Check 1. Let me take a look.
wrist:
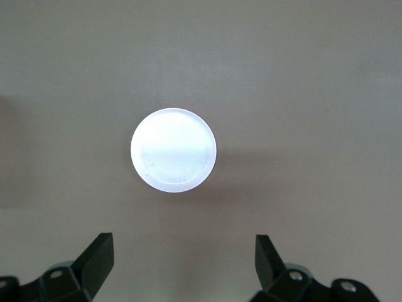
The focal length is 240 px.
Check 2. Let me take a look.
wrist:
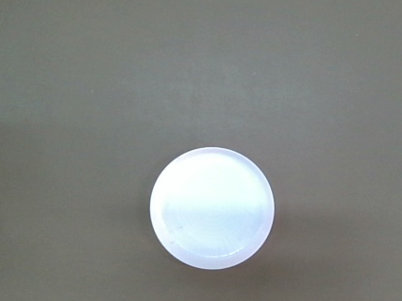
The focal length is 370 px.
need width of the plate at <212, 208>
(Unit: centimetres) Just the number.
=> 18.6
